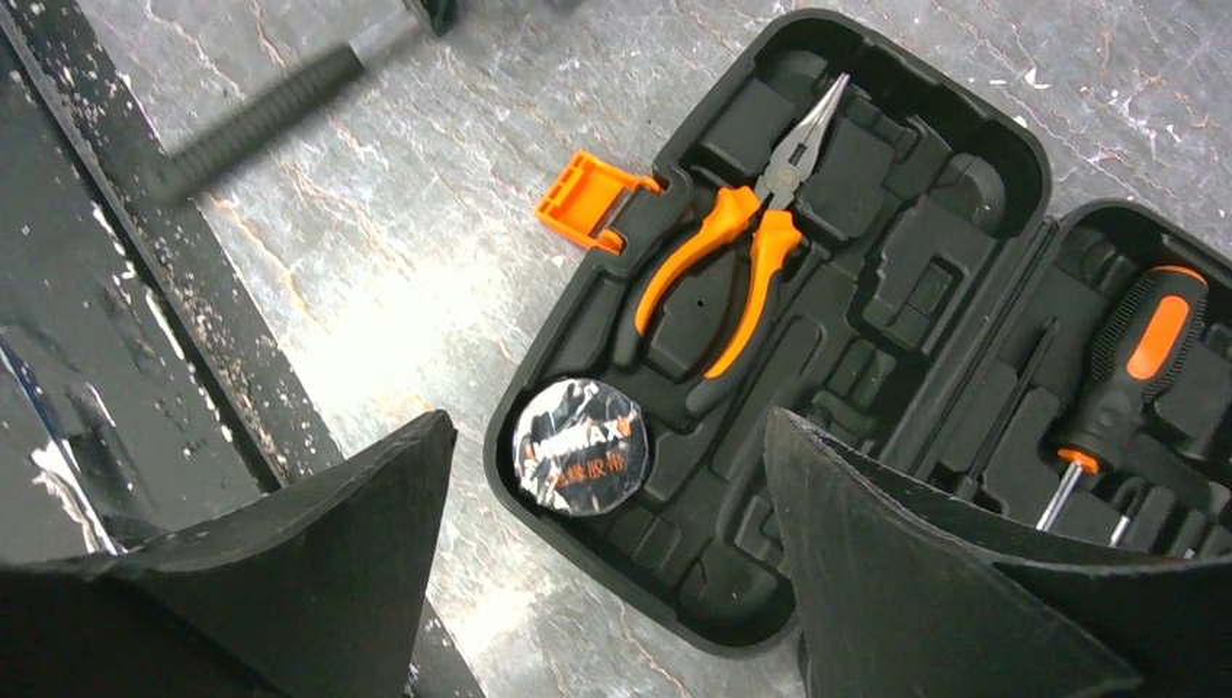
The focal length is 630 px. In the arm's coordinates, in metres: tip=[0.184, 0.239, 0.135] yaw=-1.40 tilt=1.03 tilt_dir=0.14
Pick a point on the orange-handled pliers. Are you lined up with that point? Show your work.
Orange-handled pliers: at (798, 151)
Where the gripper would land, going straight down: (597, 431)
Offset right in the image ~ 0.086 m
Offset up in the image ~ 0.119 m
Image right, in the arm's axes = (cos(yaw), sin(yaw)) = (cos(-1.40), sin(-1.40)) = (0.170, -0.985)
Image up, in the arm's axes = (-sin(yaw), cos(yaw)) = (0.985, 0.170)
Move = offset right * image right + offset up * image up = 0.086 * (0.170, -0.985) + 0.119 * (0.985, 0.170) = (0.132, -0.064) m
New position = tip + move = (0.184, 0.239) + (0.132, -0.064) = (0.316, 0.175) m
Distance to move = sqrt(0.132**2 + (-0.064)**2) = 0.147 m
Lined up (within 0.02 m)? 0.147 >= 0.02, so no
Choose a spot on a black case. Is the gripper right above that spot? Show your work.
Black case: at (934, 279)
Where the gripper would land, going straight down: (597, 431)
Offset right in the image ~ 0.145 m
Offset up in the image ~ 0.064 m
Image right, in the arm's axes = (cos(yaw), sin(yaw)) = (cos(-1.40), sin(-1.40)) = (0.170, -0.985)
Image up, in the arm's axes = (-sin(yaw), cos(yaw)) = (0.985, 0.170)
Move = offset right * image right + offset up * image up = 0.145 * (0.170, -0.985) + 0.064 * (0.985, 0.170) = (0.088, -0.132) m
New position = tip + move = (0.184, 0.239) + (0.088, -0.132) = (0.272, 0.107) m
Distance to move = sqrt(0.088**2 + (-0.132)**2) = 0.159 m
Lined up (within 0.02 m)? 0.159 >= 0.02, so no
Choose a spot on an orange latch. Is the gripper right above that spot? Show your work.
Orange latch: at (596, 185)
Where the gripper would land, going straight down: (597, 431)
Offset right in the image ~ 0.001 m
Offset up in the image ~ 0.110 m
Image right, in the arm's axes = (cos(yaw), sin(yaw)) = (cos(-1.40), sin(-1.40)) = (0.170, -0.985)
Image up, in the arm's axes = (-sin(yaw), cos(yaw)) = (0.985, 0.170)
Move = offset right * image right + offset up * image up = 0.001 * (0.170, -0.985) + 0.110 * (0.985, 0.170) = (0.109, 0.018) m
New position = tip + move = (0.184, 0.239) + (0.109, 0.018) = (0.293, 0.257) m
Distance to move = sqrt(0.109**2 + 0.018**2) = 0.110 m
Lined up (within 0.02 m)? 0.110 >= 0.02, so no
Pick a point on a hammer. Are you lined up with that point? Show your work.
Hammer: at (310, 86)
Where the gripper would land, going straight down: (597, 431)
Offset right in the image ~ -0.131 m
Offset up in the image ~ 0.158 m
Image right, in the arm's axes = (cos(yaw), sin(yaw)) = (cos(-1.40), sin(-1.40)) = (0.170, -0.985)
Image up, in the arm's axes = (-sin(yaw), cos(yaw)) = (0.985, 0.170)
Move = offset right * image right + offset up * image up = -0.131 * (0.170, -0.985) + 0.158 * (0.985, 0.170) = (0.133, 0.156) m
New position = tip + move = (0.184, 0.239) + (0.133, 0.156) = (0.317, 0.395) m
Distance to move = sqrt(0.133**2 + 0.156**2) = 0.205 m
Lined up (within 0.02 m)? 0.205 >= 0.02, so no
